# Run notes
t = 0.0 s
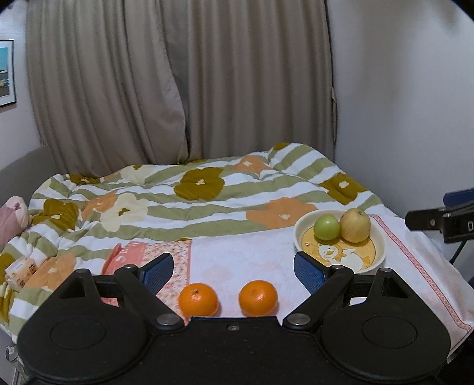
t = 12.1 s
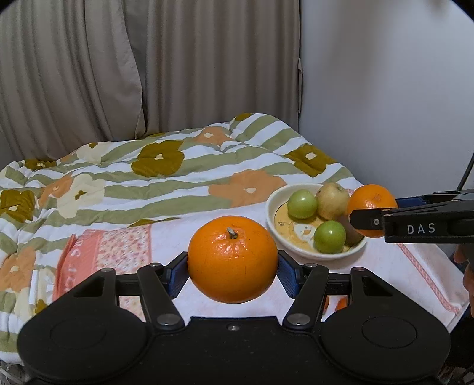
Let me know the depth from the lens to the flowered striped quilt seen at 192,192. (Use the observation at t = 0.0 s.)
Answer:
Around 102.6 cm.
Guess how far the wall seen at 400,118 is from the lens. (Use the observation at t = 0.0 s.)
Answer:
Around 75.7 cm.
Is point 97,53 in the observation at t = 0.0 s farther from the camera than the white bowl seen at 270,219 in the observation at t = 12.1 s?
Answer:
Yes.
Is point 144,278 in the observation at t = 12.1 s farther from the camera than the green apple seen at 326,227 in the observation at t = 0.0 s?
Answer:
No.
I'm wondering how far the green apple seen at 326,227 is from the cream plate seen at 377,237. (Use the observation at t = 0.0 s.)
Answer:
Around 12.1 cm.
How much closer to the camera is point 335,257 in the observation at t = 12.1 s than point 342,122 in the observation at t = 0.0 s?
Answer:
96.4 cm.
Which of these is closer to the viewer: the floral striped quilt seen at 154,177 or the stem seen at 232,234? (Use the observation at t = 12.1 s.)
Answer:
The stem.
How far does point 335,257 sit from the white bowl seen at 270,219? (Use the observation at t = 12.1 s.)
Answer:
Around 13.2 cm.
